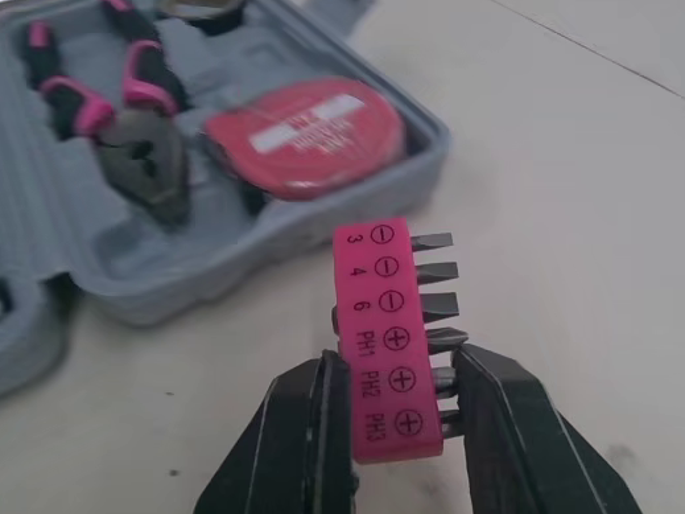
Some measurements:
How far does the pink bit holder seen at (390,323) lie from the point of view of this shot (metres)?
around 0.099 m
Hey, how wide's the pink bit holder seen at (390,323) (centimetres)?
around 1.7 cm
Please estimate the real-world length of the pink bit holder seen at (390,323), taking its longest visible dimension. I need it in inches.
around 1.9 in
